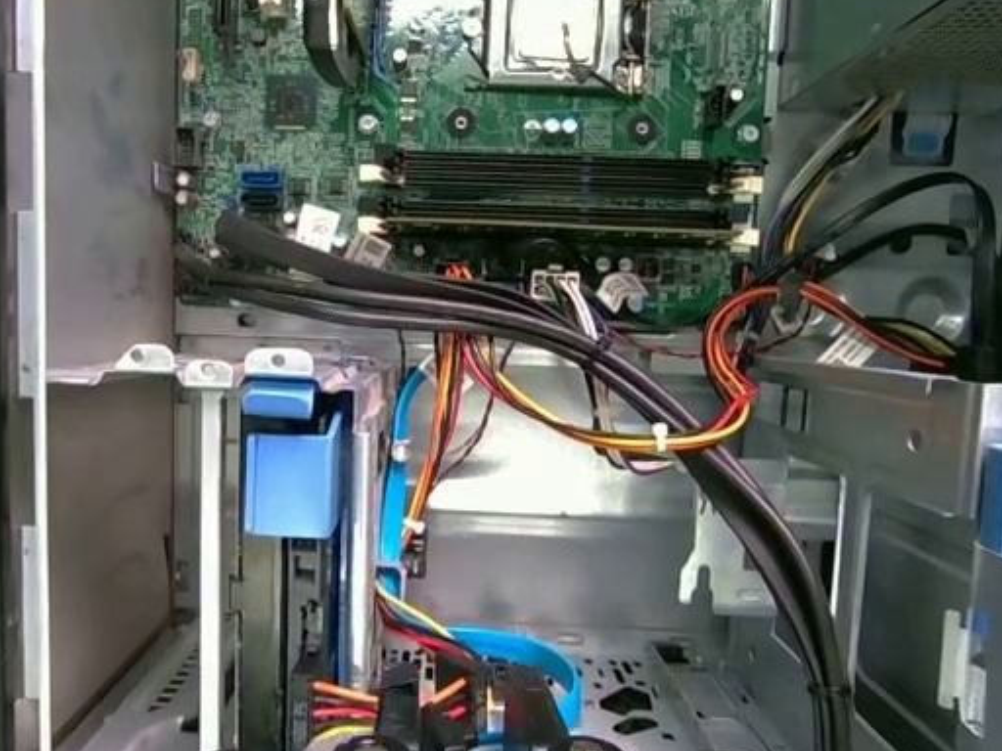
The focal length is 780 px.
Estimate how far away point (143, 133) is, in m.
0.300
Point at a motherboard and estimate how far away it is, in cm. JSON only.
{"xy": [515, 98], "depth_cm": 31.9}
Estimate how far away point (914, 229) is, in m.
0.324
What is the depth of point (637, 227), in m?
0.293
